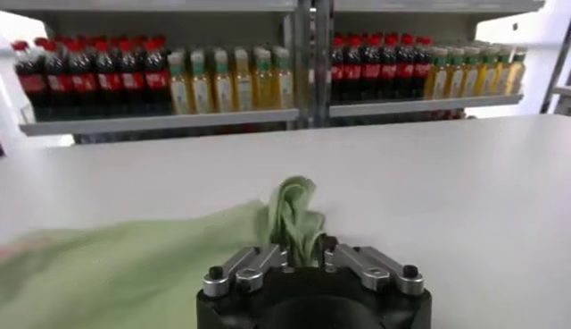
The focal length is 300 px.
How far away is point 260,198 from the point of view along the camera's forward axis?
36.6 centimetres

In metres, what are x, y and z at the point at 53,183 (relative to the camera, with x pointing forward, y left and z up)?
(0.396, 0.316, -0.020)

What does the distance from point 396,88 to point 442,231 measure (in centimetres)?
95.4

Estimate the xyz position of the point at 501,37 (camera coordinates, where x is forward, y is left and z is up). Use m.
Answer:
(1.618, -1.201, 0.730)

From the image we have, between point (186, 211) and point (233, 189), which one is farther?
point (233, 189)

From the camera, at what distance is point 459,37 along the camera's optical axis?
147.9cm

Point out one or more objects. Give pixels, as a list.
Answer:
- shirt [290, 210]

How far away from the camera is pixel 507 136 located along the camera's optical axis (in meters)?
0.575

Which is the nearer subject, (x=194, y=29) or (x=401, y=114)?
(x=194, y=29)

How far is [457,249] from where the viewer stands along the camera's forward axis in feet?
0.917

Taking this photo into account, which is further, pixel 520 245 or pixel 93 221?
pixel 93 221

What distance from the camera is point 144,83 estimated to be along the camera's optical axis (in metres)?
0.952

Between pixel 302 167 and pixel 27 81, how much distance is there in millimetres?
953

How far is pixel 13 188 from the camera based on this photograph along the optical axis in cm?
38.6

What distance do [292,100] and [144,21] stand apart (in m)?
0.676

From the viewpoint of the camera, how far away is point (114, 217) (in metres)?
0.325

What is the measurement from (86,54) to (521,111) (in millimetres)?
2538

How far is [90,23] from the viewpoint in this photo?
1126 millimetres
